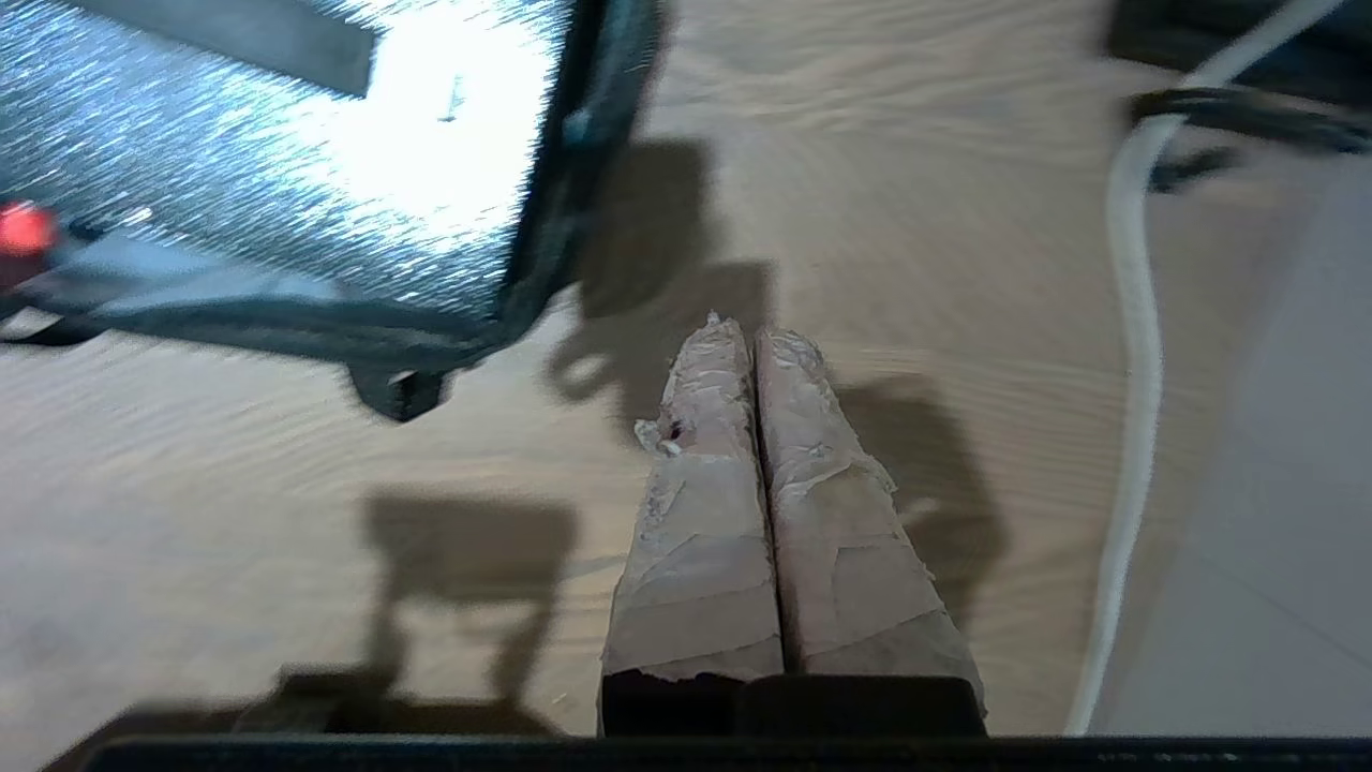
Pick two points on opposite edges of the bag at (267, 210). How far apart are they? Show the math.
Physical span ≈ 18.5 cm
Edges: (50, 210), (587, 210)
Span in pixels = 587 − 50 = 537 px
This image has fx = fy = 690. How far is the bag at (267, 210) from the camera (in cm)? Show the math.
Distance from the camera = focal length × physical span ÷ span in pixels = 690 × 18.5 ÷ 537 = 23.8 cm
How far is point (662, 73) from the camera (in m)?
0.398
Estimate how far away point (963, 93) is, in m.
0.433
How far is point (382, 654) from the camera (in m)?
0.484
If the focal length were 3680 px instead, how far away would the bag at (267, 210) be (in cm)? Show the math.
Distance from the camera = focal length × physical span ÷ span in pixels = 3680 × 18.5 ÷ 537 = 126.8 cm
